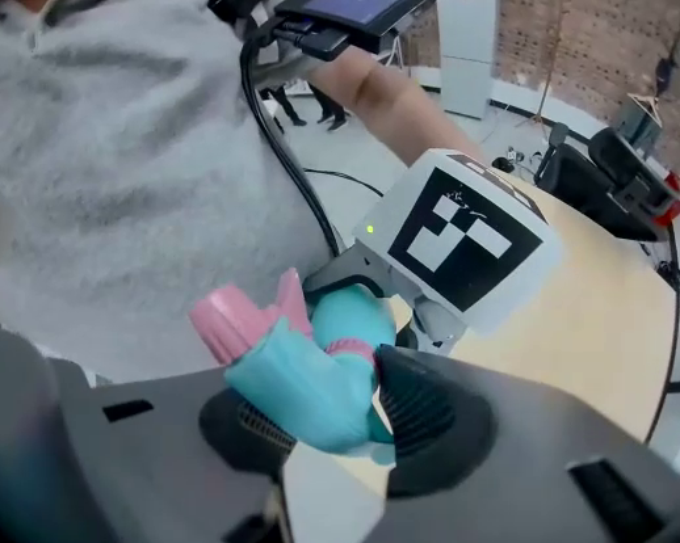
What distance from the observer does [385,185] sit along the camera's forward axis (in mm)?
1681

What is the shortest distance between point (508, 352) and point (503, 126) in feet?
7.936

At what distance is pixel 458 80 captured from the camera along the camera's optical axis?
1273 mm

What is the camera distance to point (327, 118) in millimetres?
2174

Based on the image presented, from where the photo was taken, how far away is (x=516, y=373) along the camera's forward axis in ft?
1.166

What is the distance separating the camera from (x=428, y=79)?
5.882 feet

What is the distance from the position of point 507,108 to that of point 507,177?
2.341 m

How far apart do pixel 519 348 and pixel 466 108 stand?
2438 millimetres

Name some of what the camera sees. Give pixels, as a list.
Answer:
- pink nozzle (233,320)
- pink collar (353,348)

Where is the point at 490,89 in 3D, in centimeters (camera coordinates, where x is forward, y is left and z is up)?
(120.0, -151.8, 180.7)

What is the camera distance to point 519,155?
1229 millimetres

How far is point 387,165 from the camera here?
5.728ft

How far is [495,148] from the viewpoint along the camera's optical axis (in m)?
1.365

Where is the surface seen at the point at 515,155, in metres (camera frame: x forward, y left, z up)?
(1.247, -1.605, 1.029)
